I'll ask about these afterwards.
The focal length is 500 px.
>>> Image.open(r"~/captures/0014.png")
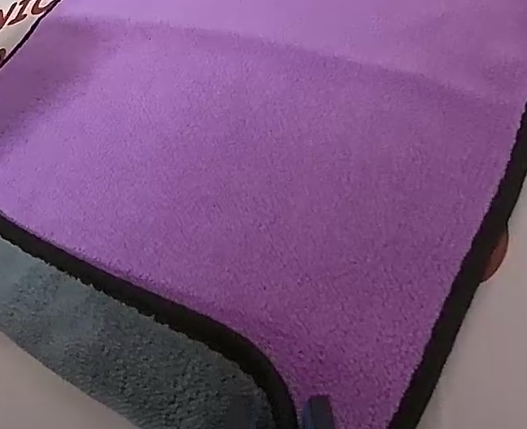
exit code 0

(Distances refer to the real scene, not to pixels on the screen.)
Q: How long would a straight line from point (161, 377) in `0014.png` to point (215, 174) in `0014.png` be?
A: 0.079 m
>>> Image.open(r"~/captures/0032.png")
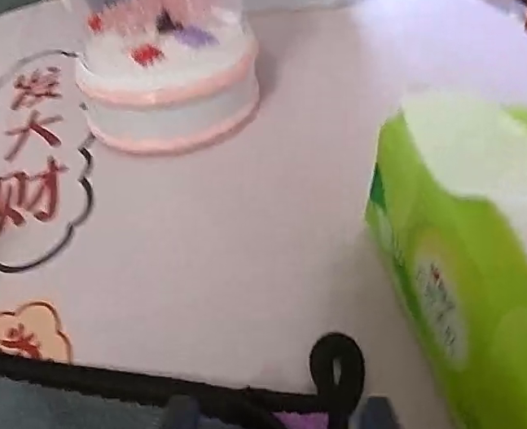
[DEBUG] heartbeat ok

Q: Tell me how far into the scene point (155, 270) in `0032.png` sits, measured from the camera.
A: 0.215 m
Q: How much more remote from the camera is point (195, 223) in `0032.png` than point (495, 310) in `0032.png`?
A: 0.104 m
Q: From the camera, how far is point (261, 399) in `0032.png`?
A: 0.164 m
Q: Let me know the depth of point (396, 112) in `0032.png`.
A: 0.181 m
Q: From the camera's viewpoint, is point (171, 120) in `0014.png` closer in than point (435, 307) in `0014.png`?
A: no
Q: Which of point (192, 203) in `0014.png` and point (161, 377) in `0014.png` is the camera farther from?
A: point (192, 203) in `0014.png`
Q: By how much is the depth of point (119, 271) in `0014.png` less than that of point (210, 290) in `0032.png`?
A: 0.028 m
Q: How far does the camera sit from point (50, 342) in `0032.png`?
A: 0.190 m
